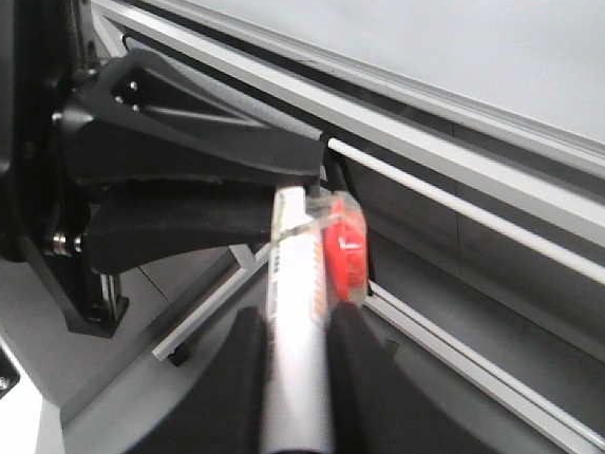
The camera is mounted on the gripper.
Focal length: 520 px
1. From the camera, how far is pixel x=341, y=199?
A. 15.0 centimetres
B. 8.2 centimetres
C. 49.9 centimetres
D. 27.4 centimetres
A.
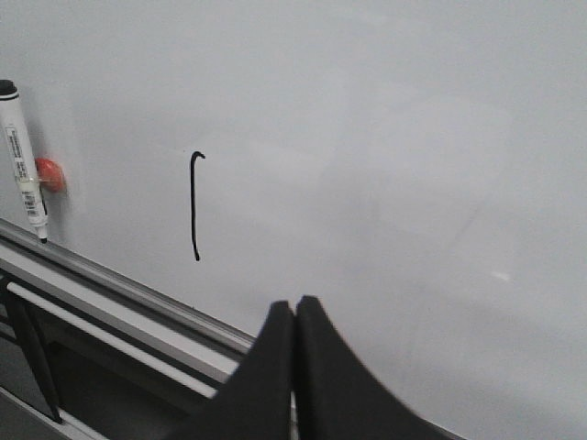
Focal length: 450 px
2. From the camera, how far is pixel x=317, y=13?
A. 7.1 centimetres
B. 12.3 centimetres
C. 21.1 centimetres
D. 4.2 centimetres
C.
